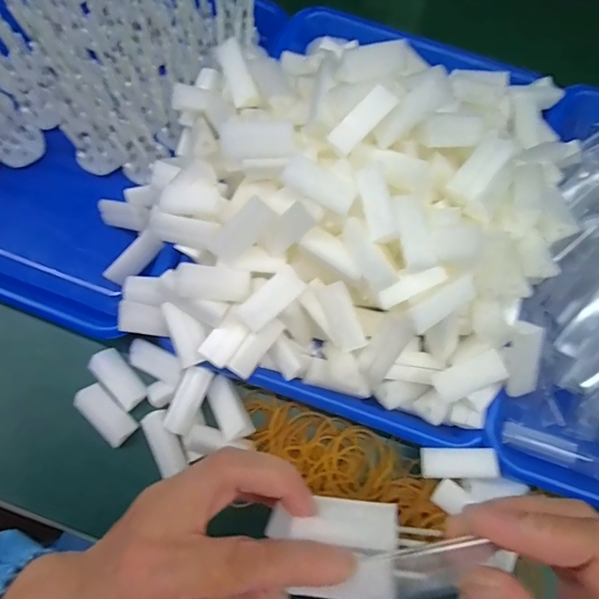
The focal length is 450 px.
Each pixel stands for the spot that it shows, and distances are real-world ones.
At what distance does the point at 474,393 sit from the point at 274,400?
0.454 feet

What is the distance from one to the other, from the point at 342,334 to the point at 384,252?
6.3cm

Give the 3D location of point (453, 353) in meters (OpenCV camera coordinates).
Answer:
(0.106, 0.037, 0.311)

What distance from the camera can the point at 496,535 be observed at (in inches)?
6.44

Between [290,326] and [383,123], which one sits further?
[290,326]

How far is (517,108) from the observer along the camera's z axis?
36.3 centimetres

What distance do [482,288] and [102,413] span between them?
0.272 m

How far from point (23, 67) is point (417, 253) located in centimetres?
36.8

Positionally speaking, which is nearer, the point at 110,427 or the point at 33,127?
the point at 110,427

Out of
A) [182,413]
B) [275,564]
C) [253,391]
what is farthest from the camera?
[253,391]

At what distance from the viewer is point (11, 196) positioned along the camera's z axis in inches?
15.02

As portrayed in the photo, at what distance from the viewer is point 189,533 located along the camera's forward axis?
19.1 centimetres

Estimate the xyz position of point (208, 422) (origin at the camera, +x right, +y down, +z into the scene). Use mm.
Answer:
(-65, 87, 323)

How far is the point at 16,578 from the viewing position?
229 mm

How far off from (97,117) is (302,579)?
359mm

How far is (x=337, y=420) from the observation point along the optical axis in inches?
12.99

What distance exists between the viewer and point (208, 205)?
0.980ft

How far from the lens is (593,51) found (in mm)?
1097

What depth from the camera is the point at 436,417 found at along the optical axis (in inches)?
11.89

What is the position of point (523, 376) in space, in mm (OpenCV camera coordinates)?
(142, 49, 287)

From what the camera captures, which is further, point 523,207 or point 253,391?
point 253,391

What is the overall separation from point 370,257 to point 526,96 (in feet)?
0.712

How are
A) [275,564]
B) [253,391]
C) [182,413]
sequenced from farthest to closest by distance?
1. [253,391]
2. [182,413]
3. [275,564]
